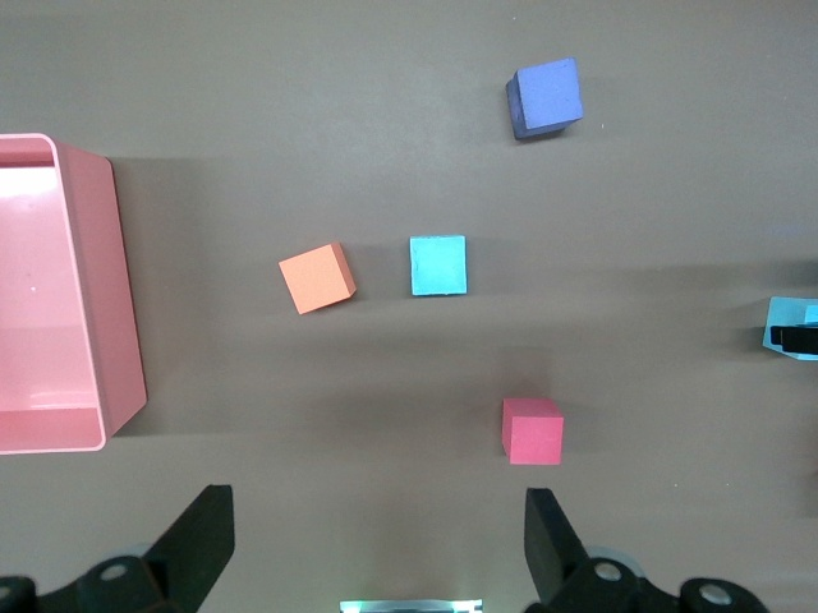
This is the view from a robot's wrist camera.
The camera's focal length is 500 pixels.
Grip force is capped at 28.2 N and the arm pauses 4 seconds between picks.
(1) How far to the left or right of where the gripper is pointing is the orange cube at (316, 276)? (in cm) Round it.
Solution: Close to 9 cm to the left.
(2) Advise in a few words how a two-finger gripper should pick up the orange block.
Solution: Rotate to match its angled sides
(3) How much should the claw move across and up or down to aim at the resting blue block at (437, 264)? (in cm) Round it.
Solution: Roughly 4 cm to the right and 8 cm up.
(4) What forward advance puts the fingertips level with the orange cube at (316, 276)? (in cm) Round it.
Solution: Roughly 37 cm.
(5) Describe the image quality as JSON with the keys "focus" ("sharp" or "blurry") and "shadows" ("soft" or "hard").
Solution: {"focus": "sharp", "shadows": "soft"}
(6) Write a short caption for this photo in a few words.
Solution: Colorful blocks and a bin on gray
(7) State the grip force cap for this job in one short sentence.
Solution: The grip force is capped at 28.2 N.
